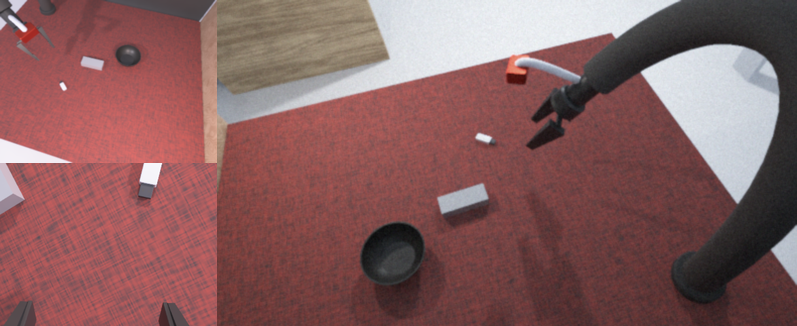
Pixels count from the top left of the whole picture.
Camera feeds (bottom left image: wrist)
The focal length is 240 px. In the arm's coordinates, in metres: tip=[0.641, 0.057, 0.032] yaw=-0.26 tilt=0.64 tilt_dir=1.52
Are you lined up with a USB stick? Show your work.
USB stick: at (150, 172)
Going straight down, the gripper lands at: (113, 289)
Gap right in the picture ≈ 0.033 m
Gap up in the picture ≈ 0.107 m
Picture right, in the arm's axes = (cos(yaw), sin(yaw)) = (cos(-0.26), sin(-0.26)) = (0.966, -0.257)
Picture up, in the arm's axes = (-sin(yaw), cos(yaw)) = (0.257, 0.966)
Move = gap right * picture right + gap up * picture up = 0.033 * (0.966, -0.257) + 0.107 * (0.257, 0.966) = (0.059, 0.095) m
New position = tip + move = (0.641, 0.057) + (0.059, 0.095) = (0.700, 0.152) m
Length of the move = sqrt(0.059^2 + 0.095^2) = 0.112 m
Lined up (within 0.02 m)? 0.112 >= 0.02, so no
